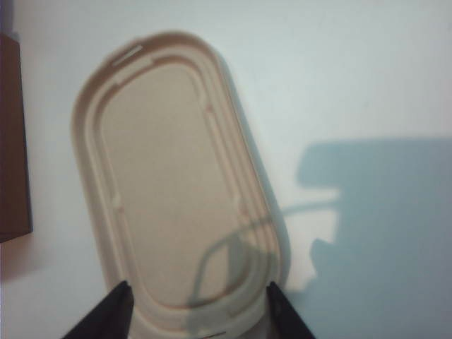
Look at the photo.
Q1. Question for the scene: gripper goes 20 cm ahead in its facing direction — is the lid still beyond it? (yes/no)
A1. no

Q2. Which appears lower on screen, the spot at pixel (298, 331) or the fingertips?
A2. the spot at pixel (298, 331)

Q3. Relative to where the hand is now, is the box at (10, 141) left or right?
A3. left

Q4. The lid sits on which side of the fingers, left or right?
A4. left

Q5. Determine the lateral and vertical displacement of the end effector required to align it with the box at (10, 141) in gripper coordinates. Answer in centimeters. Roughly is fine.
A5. left: 18 cm / down: 4 cm

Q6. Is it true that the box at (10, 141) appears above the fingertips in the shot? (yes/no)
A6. yes

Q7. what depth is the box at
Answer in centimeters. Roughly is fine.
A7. 27 cm

